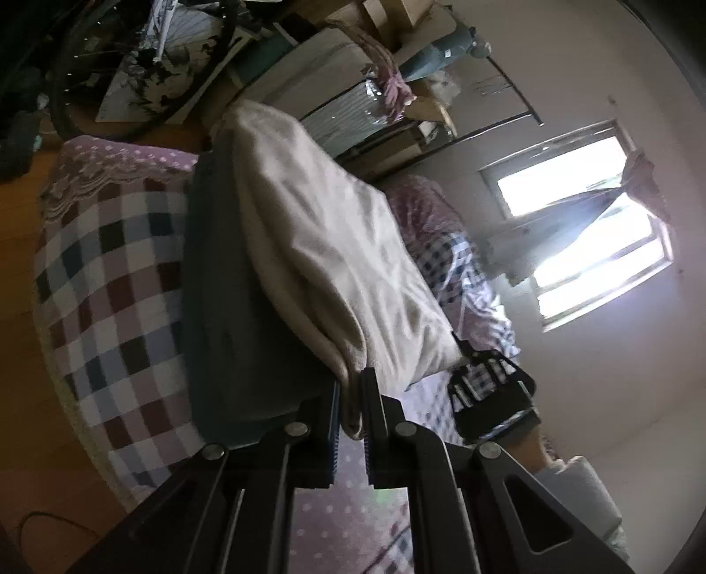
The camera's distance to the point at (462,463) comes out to seven centimetres.
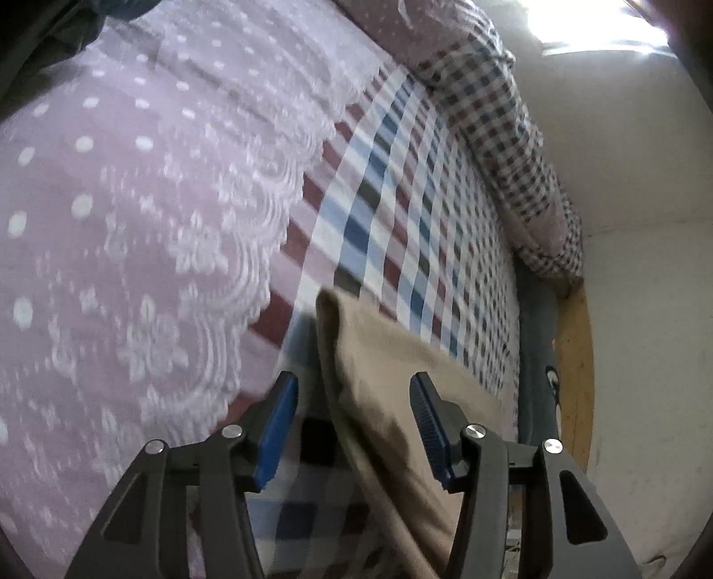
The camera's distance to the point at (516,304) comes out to ninety-one centimetres.
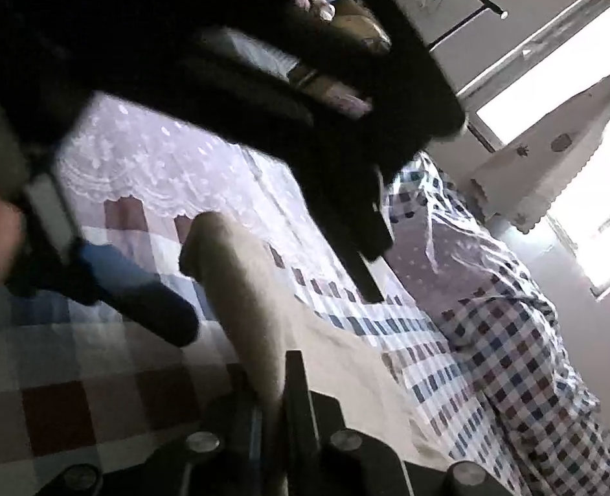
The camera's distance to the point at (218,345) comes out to eighteen centimetres.
